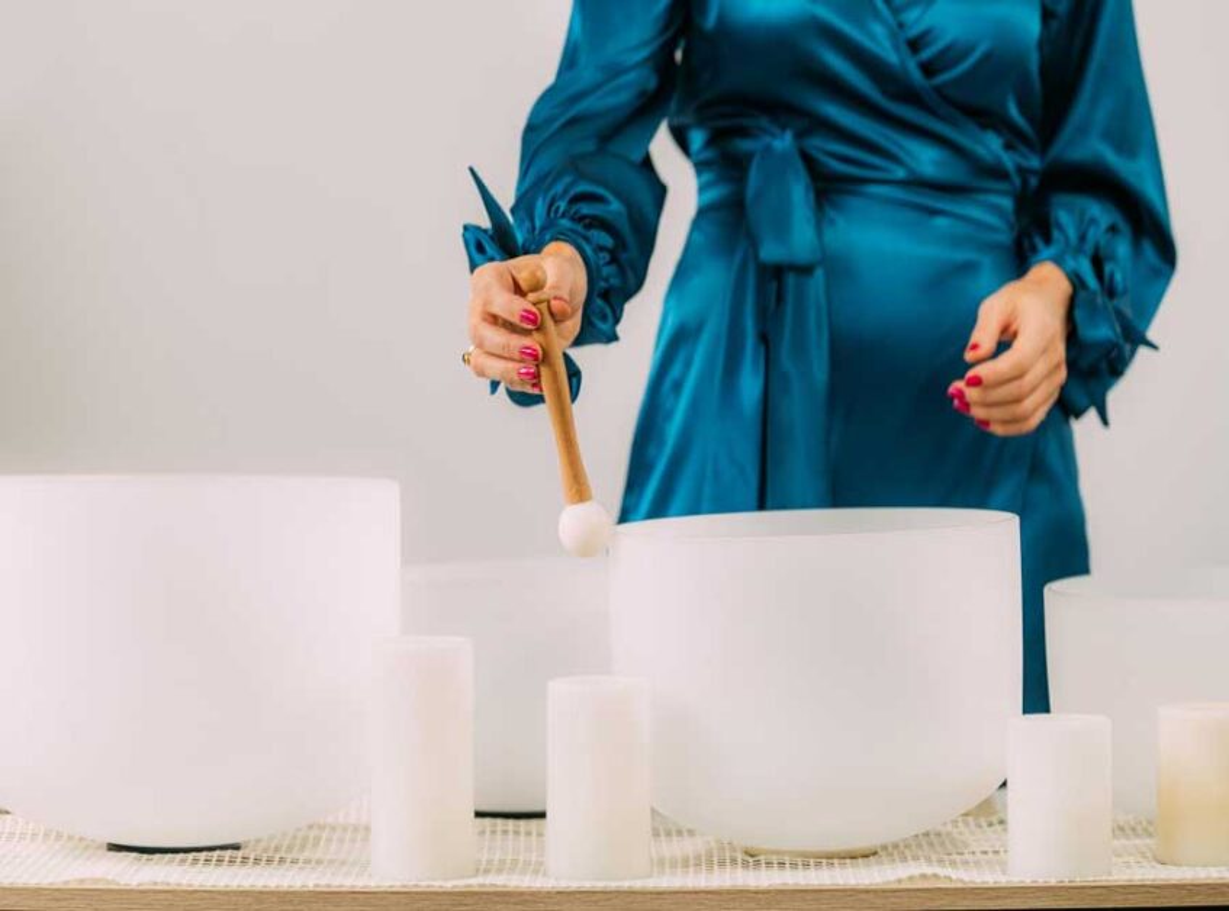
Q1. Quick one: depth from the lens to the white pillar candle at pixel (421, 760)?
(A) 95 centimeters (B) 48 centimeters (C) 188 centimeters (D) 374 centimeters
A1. (C)

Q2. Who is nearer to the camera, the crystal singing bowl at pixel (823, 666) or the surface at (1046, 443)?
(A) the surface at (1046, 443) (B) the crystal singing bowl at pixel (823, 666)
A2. (B)

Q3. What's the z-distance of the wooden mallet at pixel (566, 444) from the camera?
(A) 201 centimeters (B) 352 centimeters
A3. (A)

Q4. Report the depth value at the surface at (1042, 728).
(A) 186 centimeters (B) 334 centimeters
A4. (A)

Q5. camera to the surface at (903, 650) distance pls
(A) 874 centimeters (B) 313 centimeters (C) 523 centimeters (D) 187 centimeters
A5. (D)

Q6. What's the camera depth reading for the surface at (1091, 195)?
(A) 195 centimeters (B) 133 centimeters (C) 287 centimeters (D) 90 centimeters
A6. (C)

